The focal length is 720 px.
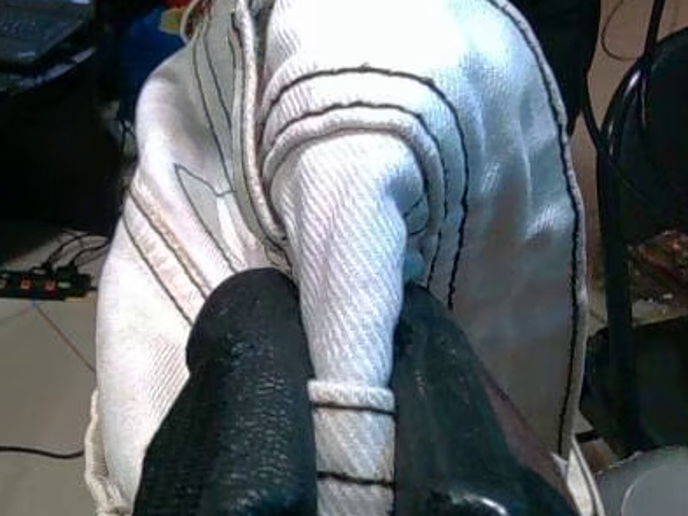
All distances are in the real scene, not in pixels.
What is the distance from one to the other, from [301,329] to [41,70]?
1257 millimetres

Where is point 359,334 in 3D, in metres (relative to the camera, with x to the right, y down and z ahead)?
(0.001, 0.008, 0.069)

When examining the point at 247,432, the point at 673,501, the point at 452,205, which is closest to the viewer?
the point at 247,432

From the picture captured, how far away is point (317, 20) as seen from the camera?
89 mm

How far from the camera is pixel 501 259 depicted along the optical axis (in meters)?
0.109

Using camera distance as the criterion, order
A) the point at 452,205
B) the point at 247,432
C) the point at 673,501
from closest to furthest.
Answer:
the point at 247,432, the point at 452,205, the point at 673,501

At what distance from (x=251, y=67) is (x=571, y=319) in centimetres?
7.1

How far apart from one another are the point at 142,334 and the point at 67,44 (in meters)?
1.264

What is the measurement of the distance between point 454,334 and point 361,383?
1.2 centimetres

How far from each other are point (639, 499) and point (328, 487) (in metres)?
0.300

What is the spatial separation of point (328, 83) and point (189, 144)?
6.5cm

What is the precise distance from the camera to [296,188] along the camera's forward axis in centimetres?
7.8

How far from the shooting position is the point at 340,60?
8.2 centimetres

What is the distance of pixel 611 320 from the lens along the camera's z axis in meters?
0.692

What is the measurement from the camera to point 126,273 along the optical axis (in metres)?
0.131

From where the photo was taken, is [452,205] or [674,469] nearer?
[452,205]

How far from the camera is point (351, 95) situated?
7.9cm

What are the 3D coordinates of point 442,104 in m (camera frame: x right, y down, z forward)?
(0.011, -0.018, 0.085)

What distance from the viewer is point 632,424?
2.349 feet

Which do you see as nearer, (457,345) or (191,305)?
(457,345)

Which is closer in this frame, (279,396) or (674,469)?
(279,396)

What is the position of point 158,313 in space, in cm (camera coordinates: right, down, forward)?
(-3.3, 1.0, 12.3)

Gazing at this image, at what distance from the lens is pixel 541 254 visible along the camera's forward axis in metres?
0.115
